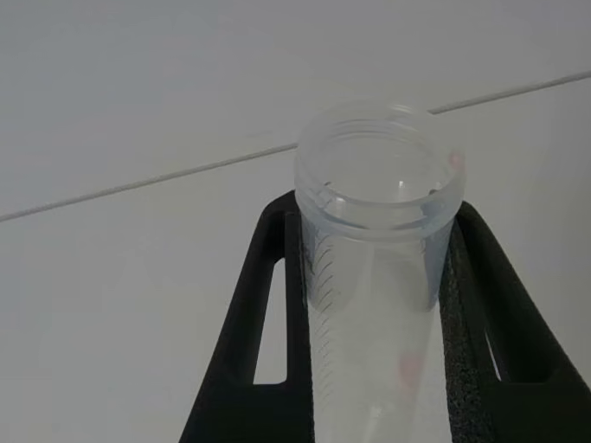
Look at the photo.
Is it pixel (106, 48) or pixel (400, 82) that's farther from the camera? Answer: Pixel (106, 48) is farther.
Pixel (470, 94) is how far from the camera? No need to be exact. Answer: Depth: 41 cm.
From the camera's viewpoint, is pixel (118, 336) closer in than pixel (85, 35)? True or false? Answer: true
Could you estimate how far pixel (293, 24) is from the camera? No need to be exact. Answer: I'd say 48 cm.
If I'm looking through this camera, how far away is pixel (152, 179)? No need to be exact. Answer: Close to 46 cm.
